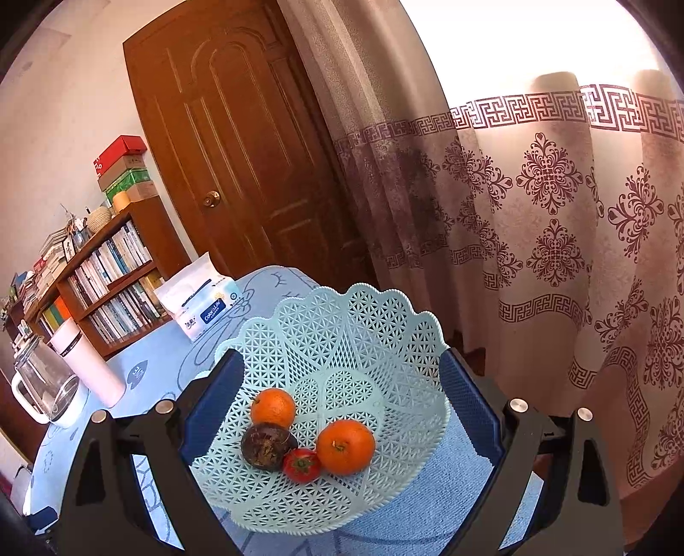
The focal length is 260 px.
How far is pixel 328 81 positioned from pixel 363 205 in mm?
431

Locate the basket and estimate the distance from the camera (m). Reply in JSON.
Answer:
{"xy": [364, 325], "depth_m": 0.236}

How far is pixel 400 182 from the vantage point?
679 millimetres

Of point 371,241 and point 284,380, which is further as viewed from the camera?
point 371,241

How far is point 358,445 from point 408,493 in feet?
0.158

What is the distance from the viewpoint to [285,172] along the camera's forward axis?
105.0 centimetres

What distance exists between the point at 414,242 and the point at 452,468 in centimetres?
69.1

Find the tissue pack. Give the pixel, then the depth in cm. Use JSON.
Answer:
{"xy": [201, 306], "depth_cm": 38.5}

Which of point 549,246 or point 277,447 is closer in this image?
point 277,447

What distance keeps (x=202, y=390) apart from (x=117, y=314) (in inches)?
57.54

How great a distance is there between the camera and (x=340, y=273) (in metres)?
1.262

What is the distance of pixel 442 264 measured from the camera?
2.661 ft

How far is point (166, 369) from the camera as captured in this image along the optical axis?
33.0 centimetres

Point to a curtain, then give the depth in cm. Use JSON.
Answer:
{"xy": [556, 193], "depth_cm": 32.3}

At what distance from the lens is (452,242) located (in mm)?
723

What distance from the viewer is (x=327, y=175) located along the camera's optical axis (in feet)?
3.550

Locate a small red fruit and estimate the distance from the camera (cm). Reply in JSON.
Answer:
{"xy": [302, 465], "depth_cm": 13.9}

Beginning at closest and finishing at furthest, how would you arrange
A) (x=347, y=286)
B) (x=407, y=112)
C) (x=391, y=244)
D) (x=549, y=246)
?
(x=549, y=246)
(x=407, y=112)
(x=391, y=244)
(x=347, y=286)

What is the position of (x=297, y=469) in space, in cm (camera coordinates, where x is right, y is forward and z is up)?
(-2.8, 13.7, -12.3)

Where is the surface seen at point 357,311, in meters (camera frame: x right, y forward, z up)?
(0.016, 0.240, -0.029)

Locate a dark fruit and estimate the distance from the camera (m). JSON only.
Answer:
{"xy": [267, 445], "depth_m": 0.147}

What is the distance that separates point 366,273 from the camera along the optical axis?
50.29 inches
